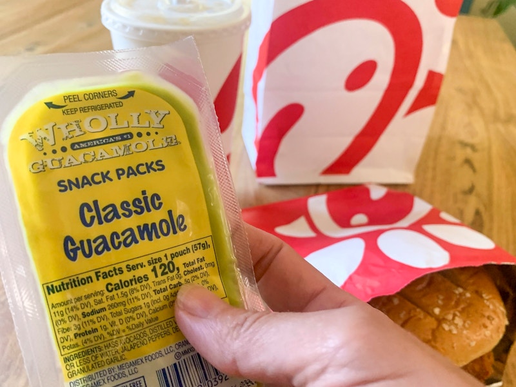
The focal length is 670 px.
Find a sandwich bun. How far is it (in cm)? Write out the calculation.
Location: (451, 313)
Opposite edges: (372, 299), (505, 326)
Apparent size = √((505 - 372)² + (326 - 299)²) = 136 px
Physical size ≈ 9.5 cm
Depth = focal length · physical size / apparent size = 670 · 9.5 / 136 = 46.8 cm
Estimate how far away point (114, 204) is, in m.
0.311
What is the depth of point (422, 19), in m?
0.501
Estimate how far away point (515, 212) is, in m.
0.586
